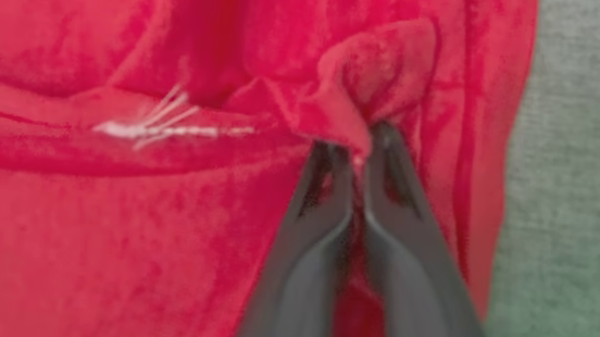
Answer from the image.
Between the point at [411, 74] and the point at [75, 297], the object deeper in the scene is the point at [75, 297].
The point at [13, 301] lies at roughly 0.120 m from the camera.
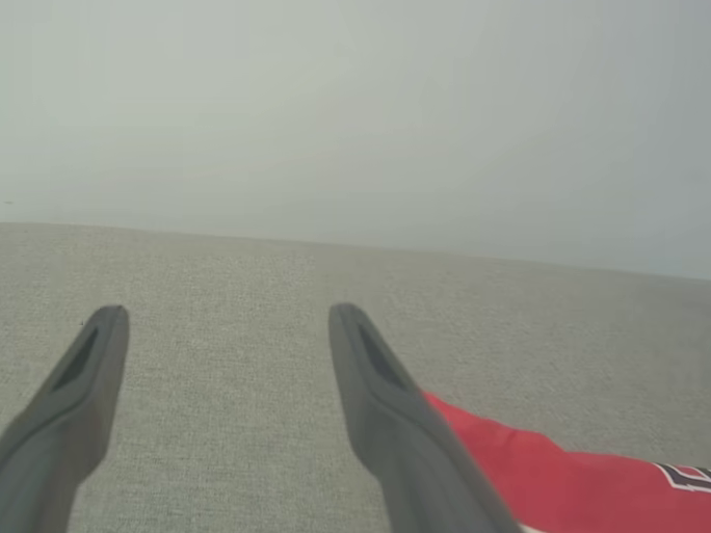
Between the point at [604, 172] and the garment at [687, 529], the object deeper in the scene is the point at [604, 172].
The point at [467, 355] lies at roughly 0.360 m from the camera.
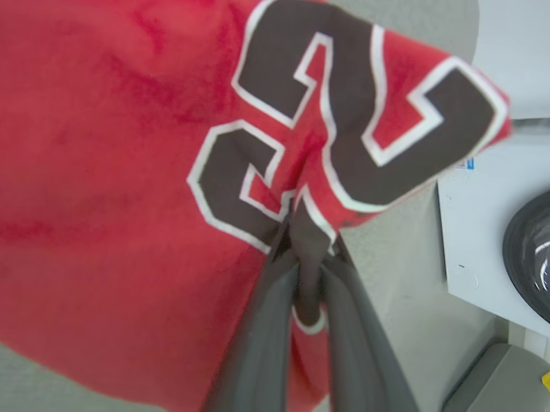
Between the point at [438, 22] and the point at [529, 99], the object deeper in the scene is the point at [529, 99].
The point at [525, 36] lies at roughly 0.476 m from the camera.
